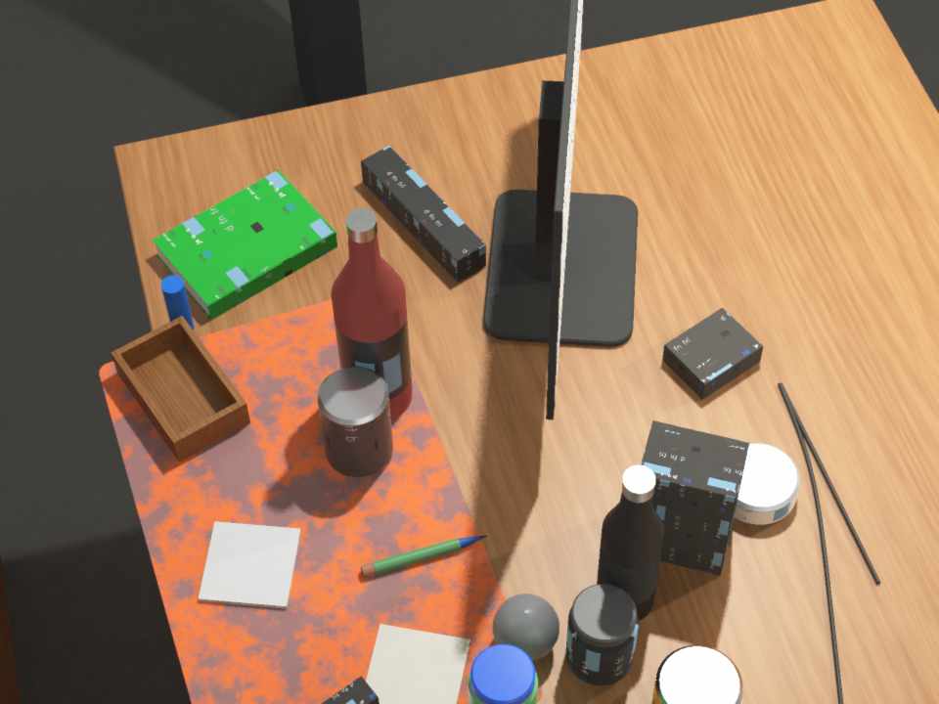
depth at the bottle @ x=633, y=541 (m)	1.7
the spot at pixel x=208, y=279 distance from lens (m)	2.0
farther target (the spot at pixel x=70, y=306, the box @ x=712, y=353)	spot at pixel x=70, y=306
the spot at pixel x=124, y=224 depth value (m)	3.3
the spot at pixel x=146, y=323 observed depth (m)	3.1
